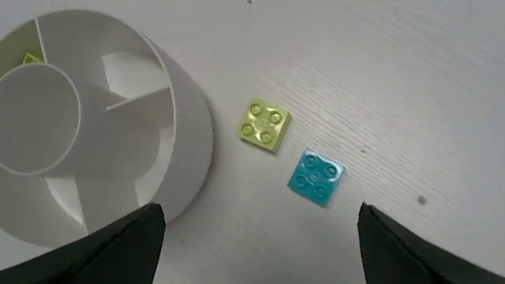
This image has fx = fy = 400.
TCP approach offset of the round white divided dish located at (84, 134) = 2.8 inches
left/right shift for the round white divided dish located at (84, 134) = left 4.0 inches
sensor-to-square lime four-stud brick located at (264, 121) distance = 11.8 inches
